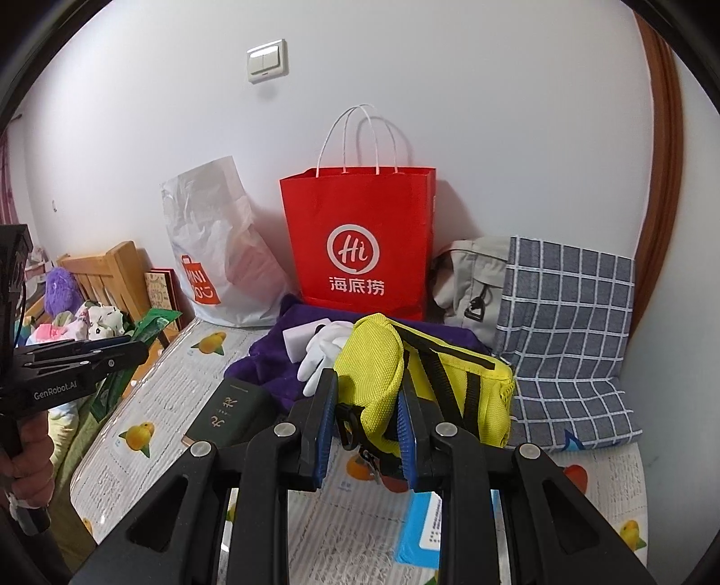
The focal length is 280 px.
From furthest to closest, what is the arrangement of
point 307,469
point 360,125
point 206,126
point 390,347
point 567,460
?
point 206,126 > point 360,125 > point 567,460 > point 390,347 > point 307,469

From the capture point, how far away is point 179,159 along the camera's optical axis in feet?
1.703

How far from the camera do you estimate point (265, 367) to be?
405 millimetres

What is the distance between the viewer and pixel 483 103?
0.342 meters

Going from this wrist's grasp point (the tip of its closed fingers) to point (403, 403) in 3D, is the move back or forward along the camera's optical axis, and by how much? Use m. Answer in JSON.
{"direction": "back", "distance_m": 0.038}

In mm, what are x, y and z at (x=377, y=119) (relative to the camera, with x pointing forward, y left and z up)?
(403, -21, 326)

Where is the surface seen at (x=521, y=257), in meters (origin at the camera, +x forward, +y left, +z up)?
(0.325, -0.207, 0.065)

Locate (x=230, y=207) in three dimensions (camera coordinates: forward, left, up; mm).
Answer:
(377, 211, 155)

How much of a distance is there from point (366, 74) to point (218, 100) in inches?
13.27

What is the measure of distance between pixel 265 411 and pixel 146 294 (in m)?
0.826

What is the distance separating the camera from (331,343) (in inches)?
14.84

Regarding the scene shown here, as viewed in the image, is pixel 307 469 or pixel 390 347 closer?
pixel 307 469

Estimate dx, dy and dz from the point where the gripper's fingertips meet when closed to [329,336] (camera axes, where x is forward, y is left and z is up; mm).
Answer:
(259, 53, -6)

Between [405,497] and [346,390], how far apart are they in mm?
248

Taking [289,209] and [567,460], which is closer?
[567,460]

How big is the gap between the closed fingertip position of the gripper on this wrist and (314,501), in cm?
24.0

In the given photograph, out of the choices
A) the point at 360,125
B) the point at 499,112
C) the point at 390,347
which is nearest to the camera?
the point at 390,347

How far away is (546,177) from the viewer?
380 millimetres

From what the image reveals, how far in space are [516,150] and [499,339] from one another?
32.3 cm

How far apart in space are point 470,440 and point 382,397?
0.040m

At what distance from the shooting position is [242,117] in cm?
43.9

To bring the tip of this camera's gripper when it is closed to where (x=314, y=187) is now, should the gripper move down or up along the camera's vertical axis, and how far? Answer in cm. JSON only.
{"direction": "up", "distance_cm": 21.4}

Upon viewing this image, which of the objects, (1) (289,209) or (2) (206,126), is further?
(2) (206,126)

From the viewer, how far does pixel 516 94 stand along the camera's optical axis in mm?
312

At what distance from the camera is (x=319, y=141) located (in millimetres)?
446

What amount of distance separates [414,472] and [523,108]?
20.68 inches

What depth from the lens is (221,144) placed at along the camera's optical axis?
48.1 centimetres
